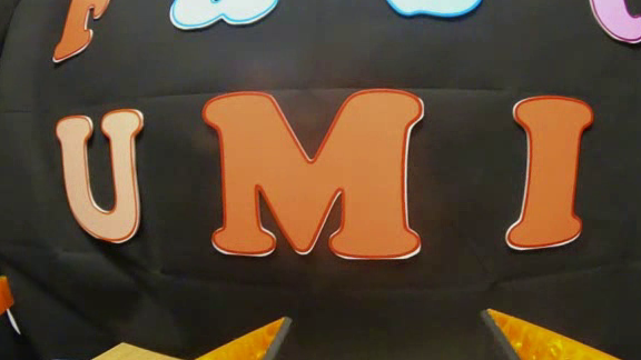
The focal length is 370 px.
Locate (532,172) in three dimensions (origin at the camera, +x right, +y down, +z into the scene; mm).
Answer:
(375, -12, 555)

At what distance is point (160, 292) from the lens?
678 millimetres

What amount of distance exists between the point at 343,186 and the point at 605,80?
596 mm

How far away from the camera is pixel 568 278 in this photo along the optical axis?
57.2cm

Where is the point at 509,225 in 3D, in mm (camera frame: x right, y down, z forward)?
(334, 95, 571)

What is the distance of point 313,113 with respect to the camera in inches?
22.70

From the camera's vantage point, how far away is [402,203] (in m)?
0.58

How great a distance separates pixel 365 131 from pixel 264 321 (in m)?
0.45

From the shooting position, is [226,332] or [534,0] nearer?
[534,0]

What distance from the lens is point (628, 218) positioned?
0.55 metres

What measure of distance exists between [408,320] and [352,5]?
667 mm

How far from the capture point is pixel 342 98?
572mm

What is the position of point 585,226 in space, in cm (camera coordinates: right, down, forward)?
(51.9, 11.1, 55.9)

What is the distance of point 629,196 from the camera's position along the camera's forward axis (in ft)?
1.79

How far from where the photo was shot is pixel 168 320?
705 millimetres

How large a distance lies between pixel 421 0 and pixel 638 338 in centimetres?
107.3

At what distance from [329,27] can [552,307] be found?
2.500ft

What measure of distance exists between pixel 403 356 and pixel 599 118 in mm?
676

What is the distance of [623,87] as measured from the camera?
530 mm

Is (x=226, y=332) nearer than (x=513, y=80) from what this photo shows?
No
